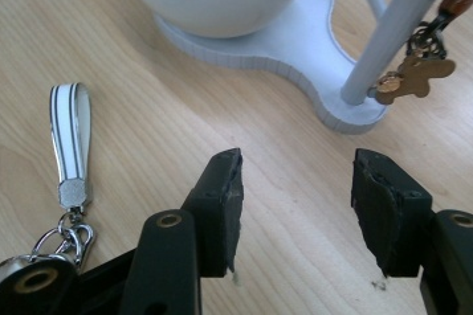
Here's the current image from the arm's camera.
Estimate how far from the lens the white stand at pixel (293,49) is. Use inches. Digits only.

9.3

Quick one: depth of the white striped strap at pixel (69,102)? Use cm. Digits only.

19.1

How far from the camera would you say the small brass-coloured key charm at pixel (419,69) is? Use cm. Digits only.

17.7

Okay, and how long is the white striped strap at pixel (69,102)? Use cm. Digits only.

8.5

